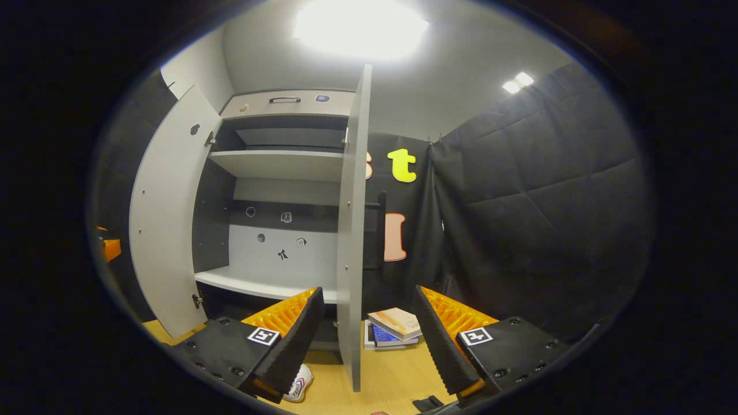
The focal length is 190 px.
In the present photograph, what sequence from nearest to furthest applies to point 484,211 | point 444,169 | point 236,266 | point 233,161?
point 233,161 < point 236,266 < point 484,211 < point 444,169

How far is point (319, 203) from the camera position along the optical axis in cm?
75.5

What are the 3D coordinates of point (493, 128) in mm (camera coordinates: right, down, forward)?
(642, -493, 708)

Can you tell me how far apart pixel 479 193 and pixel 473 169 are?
16.9 centimetres

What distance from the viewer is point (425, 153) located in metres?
1.297

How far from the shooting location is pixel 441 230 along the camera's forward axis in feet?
3.659

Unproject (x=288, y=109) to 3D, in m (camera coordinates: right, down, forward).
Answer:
(-0.291, -0.410, 0.514)

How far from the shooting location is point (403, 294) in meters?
1.050

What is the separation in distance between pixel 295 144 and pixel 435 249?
1032 mm

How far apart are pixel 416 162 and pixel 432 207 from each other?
388 mm

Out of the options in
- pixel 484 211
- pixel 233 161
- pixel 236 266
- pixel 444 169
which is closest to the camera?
pixel 233 161

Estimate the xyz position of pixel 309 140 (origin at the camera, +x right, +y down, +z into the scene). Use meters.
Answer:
(-0.257, -0.343, 0.700)

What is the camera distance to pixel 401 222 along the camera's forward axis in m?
1.134

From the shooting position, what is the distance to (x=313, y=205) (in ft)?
2.452

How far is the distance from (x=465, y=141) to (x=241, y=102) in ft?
3.829

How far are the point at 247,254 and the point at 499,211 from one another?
43.31 inches

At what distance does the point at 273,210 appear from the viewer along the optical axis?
69.6cm

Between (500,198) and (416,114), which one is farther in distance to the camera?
(416,114)

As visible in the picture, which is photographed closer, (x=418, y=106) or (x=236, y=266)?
(x=236, y=266)

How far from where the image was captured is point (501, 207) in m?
0.652

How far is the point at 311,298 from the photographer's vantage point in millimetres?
126

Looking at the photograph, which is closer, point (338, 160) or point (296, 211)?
point (338, 160)

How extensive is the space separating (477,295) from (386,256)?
582mm
